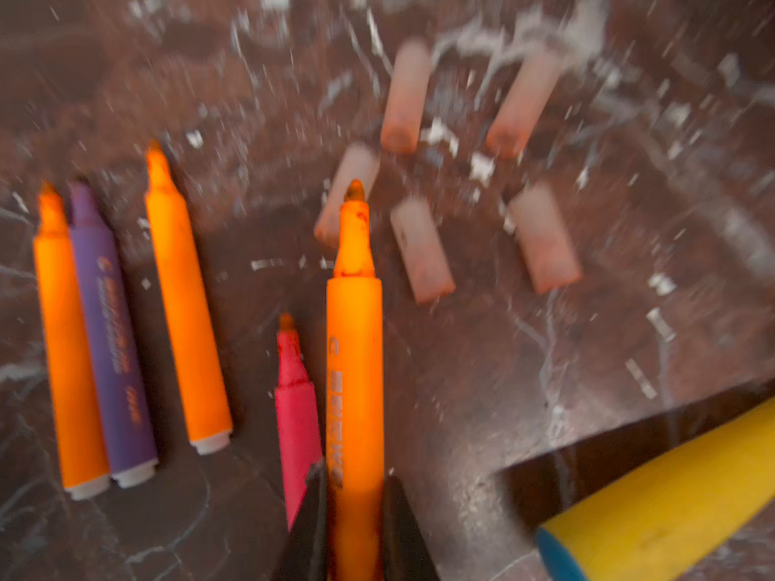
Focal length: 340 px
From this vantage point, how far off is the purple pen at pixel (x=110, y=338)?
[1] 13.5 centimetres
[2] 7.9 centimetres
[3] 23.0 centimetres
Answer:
1
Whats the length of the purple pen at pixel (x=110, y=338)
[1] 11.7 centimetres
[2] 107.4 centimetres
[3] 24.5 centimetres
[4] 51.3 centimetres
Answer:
1
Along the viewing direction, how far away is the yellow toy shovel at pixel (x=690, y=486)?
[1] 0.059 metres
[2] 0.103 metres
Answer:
2
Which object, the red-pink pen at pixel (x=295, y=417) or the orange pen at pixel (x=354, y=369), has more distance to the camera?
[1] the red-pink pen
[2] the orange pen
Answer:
1
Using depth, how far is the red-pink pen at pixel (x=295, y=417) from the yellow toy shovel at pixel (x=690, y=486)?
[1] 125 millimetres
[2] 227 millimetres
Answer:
1
